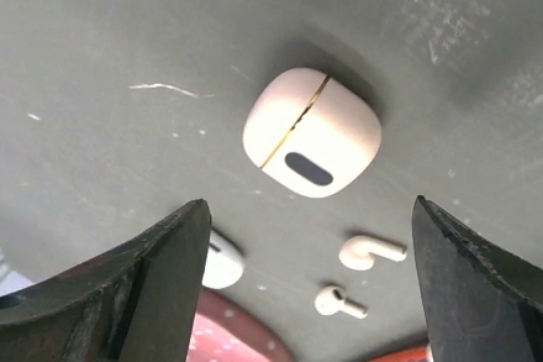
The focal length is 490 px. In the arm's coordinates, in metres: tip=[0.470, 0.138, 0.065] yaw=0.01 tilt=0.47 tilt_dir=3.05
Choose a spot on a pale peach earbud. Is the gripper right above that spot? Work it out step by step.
Pale peach earbud: at (357, 253)
Going straight down, the gripper lands at: (339, 161)
Offset right in the picture ≈ 0.005 m
Offset up in the picture ≈ -0.082 m
Picture right, in the arm's axes = (cos(yaw), sin(yaw)) = (cos(0.01), sin(0.01)) = (1.000, 0.010)
Picture up, in the arm's axes = (-sin(yaw), cos(yaw)) = (-0.010, 1.000)
Move = offset right × picture right + offset up × picture up = 0.005 × (1.000, 0.010) + (-0.082) × (-0.010, 1.000) = (0.006, -0.082) m
Target = tip + move = (0.470, 0.138) + (0.006, -0.082) = (0.476, 0.056) m
Length of the move = √(0.006² + (-0.082)²) = 0.082 m
Lined up (within 0.02 m)? 0.082 ≥ 0.02, so no
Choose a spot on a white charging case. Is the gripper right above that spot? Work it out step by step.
White charging case: at (311, 131)
Going straight down, the gripper lands at: (339, 161)
Offset right in the picture ≈ -0.011 m
Offset up in the picture ≈ 0.008 m
Picture right, in the arm's axes = (cos(yaw), sin(yaw)) = (cos(0.01), sin(0.01)) = (1.000, 0.010)
Picture up, in the arm's axes = (-sin(yaw), cos(yaw)) = (-0.010, 1.000)
Move = offset right × picture right + offset up × picture up = -0.011 × (1.000, 0.010) + 0.008 × (-0.010, 1.000) = (-0.011, 0.008) m
Target = tip + move = (0.470, 0.138) + (-0.011, 0.008) = (0.459, 0.146) m
Length of the move = √((-0.011)² + 0.008²) = 0.014 m
Lined up (within 0.02 m)? 0.014 < 0.02, so yes
